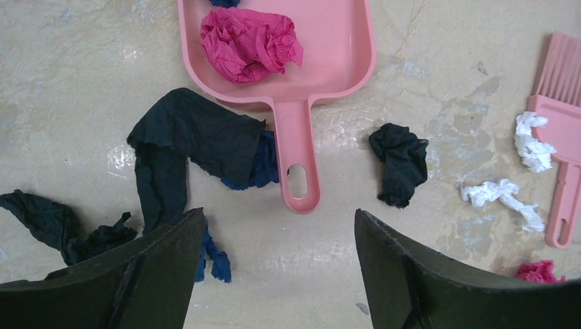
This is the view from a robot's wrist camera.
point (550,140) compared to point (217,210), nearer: point (217,210)
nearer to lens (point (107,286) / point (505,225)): point (107,286)
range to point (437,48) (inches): 10.1
